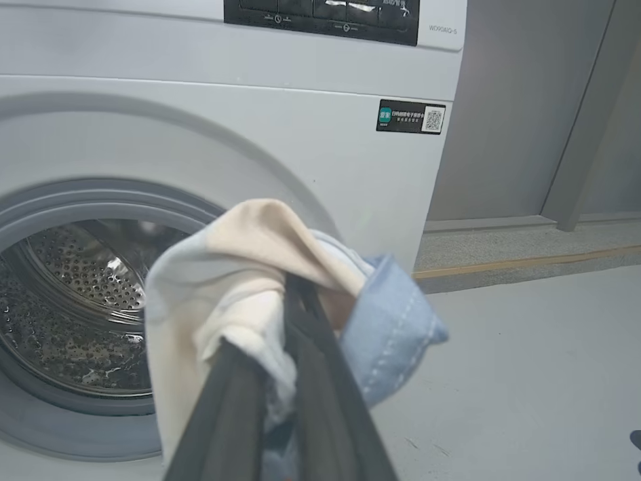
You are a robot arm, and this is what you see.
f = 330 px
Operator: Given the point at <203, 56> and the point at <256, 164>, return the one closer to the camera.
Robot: The point at <203, 56>.
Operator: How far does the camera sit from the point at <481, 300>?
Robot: 128.7 cm.
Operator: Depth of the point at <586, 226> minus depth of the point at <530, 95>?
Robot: 29.3 cm.
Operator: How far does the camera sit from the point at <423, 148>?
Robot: 30.8 cm.
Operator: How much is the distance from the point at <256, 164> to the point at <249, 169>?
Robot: 0.7 cm.
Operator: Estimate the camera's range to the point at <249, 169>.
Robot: 27.1 cm.
